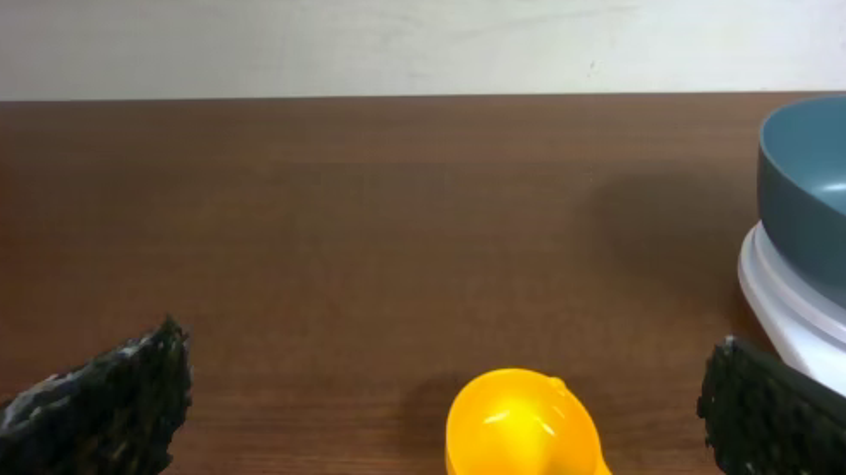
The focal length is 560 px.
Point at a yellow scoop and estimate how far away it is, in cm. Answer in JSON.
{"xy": [520, 429], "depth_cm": 26.0}
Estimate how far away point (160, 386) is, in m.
0.087
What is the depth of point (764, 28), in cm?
58.5
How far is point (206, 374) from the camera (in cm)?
30.3
